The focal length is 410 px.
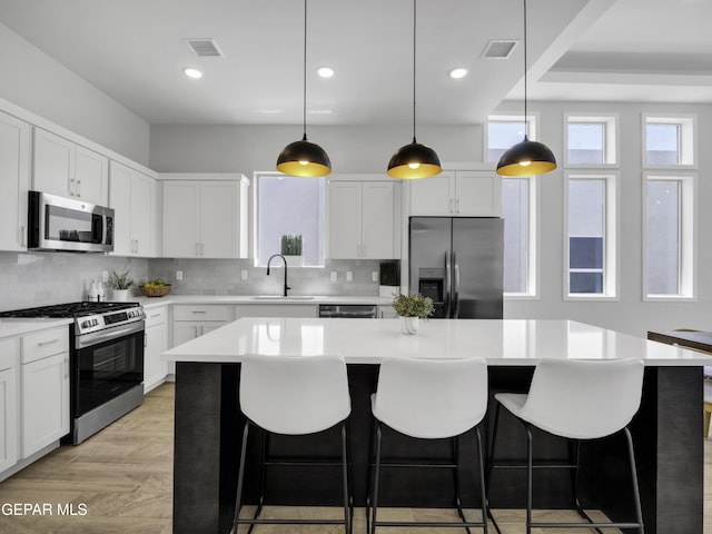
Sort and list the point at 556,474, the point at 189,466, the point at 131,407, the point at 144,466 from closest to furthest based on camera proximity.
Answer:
the point at 189,466 < the point at 556,474 < the point at 144,466 < the point at 131,407

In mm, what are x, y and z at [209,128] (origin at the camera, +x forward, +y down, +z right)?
(4895, -1652, -1744)

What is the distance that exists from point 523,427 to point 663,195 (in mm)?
4486

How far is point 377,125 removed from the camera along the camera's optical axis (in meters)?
4.85

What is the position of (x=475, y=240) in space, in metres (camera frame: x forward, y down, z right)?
(4.15, -0.26, 1.21)

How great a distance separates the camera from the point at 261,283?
4.88 meters

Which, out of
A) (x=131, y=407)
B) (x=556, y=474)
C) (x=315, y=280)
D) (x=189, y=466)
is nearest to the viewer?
(x=189, y=466)

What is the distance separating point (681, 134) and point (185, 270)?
6.28 meters

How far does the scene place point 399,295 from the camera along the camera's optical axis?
240cm

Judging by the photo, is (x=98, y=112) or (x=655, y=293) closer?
(x=98, y=112)

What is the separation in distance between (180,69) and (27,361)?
2518 mm

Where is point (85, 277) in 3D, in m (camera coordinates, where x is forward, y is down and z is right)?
(3.71, 0.10, -2.45)

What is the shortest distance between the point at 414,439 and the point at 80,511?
175cm

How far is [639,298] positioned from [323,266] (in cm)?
380

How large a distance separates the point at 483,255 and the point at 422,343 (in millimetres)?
2355

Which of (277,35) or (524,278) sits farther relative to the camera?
(524,278)

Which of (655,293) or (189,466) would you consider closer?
(189,466)

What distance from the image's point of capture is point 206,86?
3.81 meters

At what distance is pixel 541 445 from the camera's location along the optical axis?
83.1 inches

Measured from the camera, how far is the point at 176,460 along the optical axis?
1.79 metres

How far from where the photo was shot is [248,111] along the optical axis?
175 inches

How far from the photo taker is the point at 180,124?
16.0 ft

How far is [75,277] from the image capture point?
3.58m
